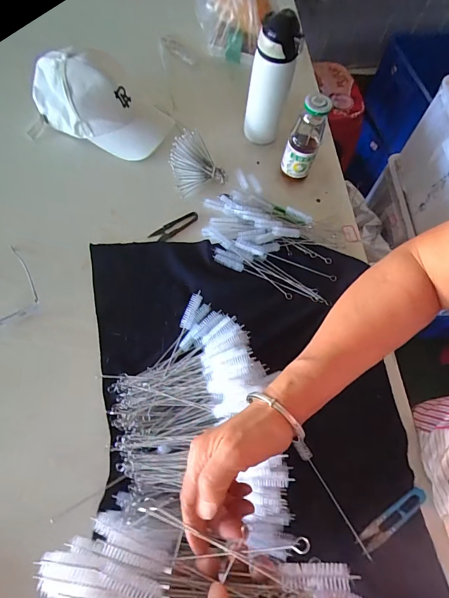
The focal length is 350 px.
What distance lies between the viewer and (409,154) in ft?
3.007

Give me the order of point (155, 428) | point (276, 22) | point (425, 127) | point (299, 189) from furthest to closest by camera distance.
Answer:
point (425, 127)
point (299, 189)
point (276, 22)
point (155, 428)

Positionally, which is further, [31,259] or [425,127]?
[425,127]

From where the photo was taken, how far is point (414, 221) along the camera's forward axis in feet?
3.099

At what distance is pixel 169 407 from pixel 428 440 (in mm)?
366

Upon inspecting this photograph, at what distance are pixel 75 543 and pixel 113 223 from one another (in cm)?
69.2

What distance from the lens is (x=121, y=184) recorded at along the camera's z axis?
77.8cm

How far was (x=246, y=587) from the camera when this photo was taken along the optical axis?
0.271 meters

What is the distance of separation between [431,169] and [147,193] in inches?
27.00

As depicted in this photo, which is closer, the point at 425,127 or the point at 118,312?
the point at 118,312

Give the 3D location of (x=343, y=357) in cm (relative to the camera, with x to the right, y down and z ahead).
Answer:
(10.4, 5.1, 30.9)

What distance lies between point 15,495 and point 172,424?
22.8 cm

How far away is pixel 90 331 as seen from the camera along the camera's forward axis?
22.31 inches

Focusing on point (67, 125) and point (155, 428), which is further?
point (67, 125)

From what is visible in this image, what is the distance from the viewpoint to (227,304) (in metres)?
0.604

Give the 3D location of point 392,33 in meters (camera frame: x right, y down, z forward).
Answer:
(0.561, -0.889, 1.182)

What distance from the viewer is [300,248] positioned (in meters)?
0.643

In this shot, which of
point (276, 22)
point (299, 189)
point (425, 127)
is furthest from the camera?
point (425, 127)

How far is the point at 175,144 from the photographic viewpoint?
699mm

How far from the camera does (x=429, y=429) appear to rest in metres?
0.500

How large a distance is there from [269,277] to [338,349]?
325mm

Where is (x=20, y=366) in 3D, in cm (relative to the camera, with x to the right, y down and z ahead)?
(-30.8, 10.3, 53.5)

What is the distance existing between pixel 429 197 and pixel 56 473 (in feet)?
3.102
